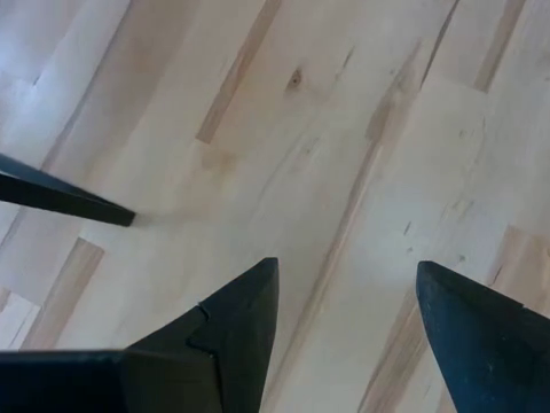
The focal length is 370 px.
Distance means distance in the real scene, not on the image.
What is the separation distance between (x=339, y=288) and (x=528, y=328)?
17.9cm

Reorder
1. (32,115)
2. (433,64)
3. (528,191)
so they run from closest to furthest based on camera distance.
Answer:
(528,191) → (433,64) → (32,115)

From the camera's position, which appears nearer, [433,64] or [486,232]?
[486,232]

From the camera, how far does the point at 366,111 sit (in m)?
0.253

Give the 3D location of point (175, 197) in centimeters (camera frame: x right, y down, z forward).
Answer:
(-6.7, -0.6, 26.5)

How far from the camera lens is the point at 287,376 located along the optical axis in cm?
23.5

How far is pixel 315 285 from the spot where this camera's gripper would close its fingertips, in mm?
136

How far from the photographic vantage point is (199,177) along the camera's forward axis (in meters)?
0.264

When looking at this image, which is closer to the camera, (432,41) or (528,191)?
(528,191)

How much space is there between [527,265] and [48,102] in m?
0.354

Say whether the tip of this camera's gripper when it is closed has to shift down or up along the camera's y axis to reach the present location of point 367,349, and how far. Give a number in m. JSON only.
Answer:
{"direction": "down", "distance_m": 0.070}

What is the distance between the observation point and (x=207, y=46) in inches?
10.98

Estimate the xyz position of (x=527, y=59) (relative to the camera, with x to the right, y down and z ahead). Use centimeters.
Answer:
(17.6, -10.3, 24.0)

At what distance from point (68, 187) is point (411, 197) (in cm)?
23.9

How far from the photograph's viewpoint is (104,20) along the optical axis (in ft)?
0.969

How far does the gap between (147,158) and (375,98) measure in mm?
166

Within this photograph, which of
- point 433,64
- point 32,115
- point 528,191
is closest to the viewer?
point 528,191

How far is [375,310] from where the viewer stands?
23.2 centimetres

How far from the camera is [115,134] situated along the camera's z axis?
0.279m

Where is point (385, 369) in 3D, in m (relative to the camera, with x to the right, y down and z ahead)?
(0.069, 0.103, 0.225)

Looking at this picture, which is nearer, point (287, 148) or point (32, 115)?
point (287, 148)

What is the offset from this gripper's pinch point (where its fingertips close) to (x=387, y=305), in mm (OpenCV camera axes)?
(50, 44, 123)

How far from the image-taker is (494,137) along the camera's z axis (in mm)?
236

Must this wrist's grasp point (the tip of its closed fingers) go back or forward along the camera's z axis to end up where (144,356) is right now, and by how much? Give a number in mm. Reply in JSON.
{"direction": "back", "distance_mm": 66}

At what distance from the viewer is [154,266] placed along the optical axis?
260 millimetres

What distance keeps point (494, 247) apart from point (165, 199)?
22.3cm
